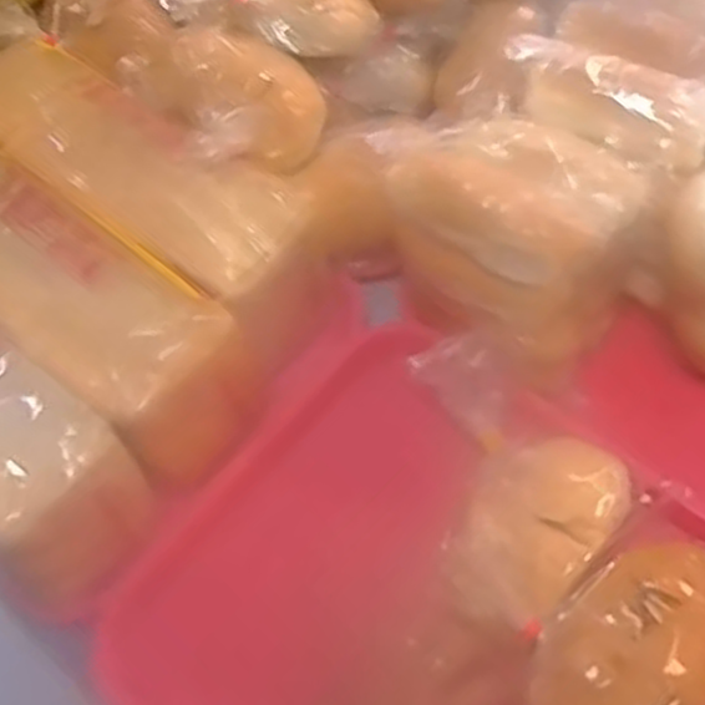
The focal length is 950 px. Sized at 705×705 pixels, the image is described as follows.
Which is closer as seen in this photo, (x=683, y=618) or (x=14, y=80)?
(x=683, y=618)

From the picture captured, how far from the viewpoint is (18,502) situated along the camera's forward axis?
0.553 meters

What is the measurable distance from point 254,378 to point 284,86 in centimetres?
20.2

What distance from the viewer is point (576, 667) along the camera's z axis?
0.522 meters

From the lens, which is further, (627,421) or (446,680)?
(627,421)

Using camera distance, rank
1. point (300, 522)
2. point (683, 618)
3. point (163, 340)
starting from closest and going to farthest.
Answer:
point (683, 618)
point (163, 340)
point (300, 522)

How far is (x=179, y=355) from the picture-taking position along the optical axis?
59.0cm

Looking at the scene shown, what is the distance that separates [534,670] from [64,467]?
0.284 m

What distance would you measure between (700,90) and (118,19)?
46.1cm

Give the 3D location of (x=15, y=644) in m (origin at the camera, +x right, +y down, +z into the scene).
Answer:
(-0.512, 0.441, 1.599)

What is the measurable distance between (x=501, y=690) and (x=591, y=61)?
38.2 centimetres

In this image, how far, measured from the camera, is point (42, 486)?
559mm

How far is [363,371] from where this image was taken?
25.96 inches

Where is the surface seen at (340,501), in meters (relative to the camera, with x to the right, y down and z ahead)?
(-0.006, 0.097, 0.656)

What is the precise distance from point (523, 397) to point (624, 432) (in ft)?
0.239

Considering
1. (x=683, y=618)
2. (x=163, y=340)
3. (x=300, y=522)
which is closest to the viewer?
(x=683, y=618)

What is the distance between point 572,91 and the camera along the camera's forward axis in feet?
1.973

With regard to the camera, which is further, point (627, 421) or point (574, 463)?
point (627, 421)

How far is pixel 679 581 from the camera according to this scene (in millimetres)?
533

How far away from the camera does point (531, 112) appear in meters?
0.600

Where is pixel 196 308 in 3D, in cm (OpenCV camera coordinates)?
(-9.5, -2.9, 60.2)

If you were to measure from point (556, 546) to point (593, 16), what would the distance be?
353 mm

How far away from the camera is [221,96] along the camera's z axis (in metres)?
0.650
